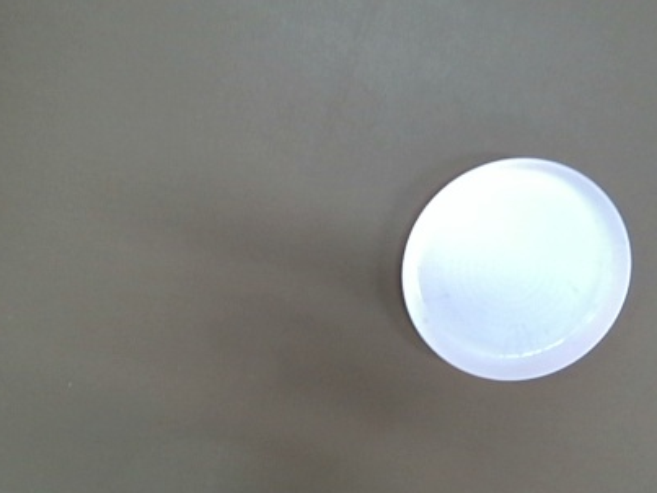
1. 26 centimetres: is point (608, 294) farther than that from the camera?
yes
2. Could you estimate how far point (274, 30) is from the camera? Roughly is fine.
approximately 50 centimetres
3. is point (339, 199) closer than 25 centimetres to the camera
no
